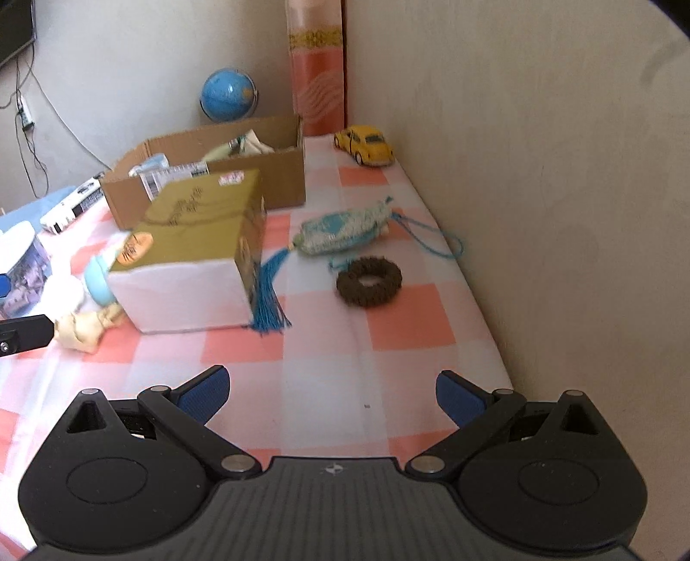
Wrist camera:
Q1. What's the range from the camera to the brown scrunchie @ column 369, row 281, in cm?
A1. 23 centimeters from the camera.

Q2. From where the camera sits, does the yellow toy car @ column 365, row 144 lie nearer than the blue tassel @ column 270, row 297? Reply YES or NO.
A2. NO

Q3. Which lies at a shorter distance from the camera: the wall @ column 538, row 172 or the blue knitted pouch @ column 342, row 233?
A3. I'd say the wall.

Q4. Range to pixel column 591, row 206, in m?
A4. It's about 0.11 meters away.

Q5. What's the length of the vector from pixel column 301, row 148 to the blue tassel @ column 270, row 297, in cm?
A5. The distance is about 15 centimeters.

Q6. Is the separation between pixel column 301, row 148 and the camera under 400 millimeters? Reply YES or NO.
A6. YES

